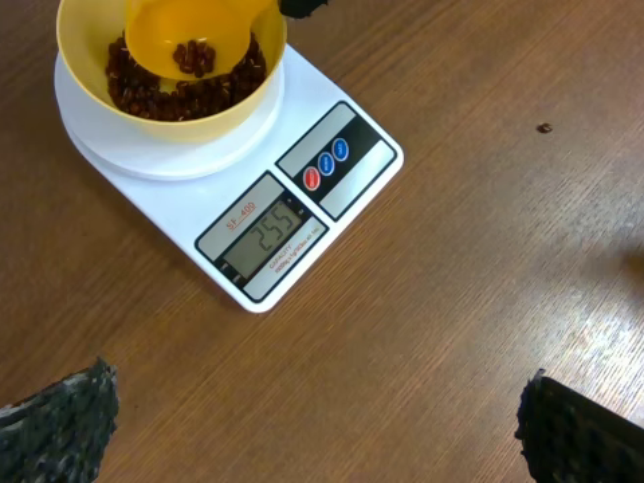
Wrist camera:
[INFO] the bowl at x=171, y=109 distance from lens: 10.2 in
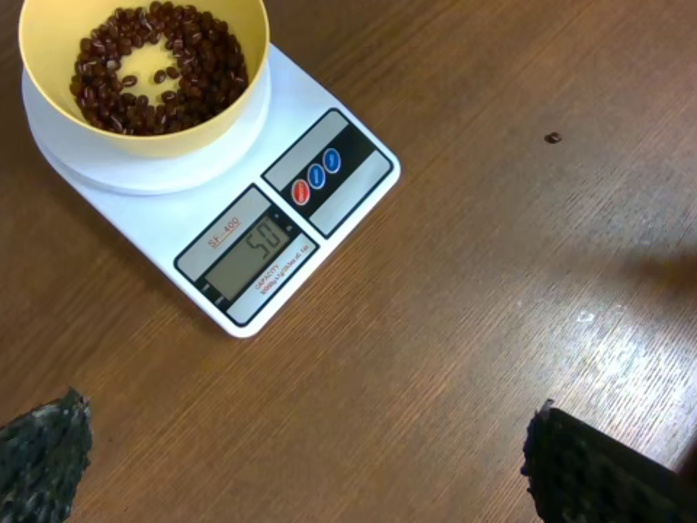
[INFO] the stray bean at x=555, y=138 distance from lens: 13.8 in
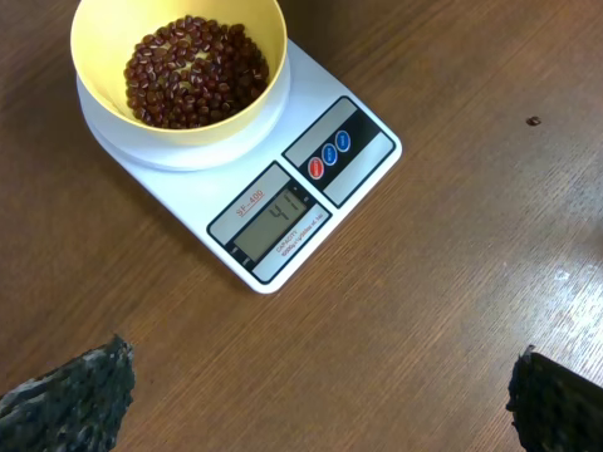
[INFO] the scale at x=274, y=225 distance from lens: 11.0 in
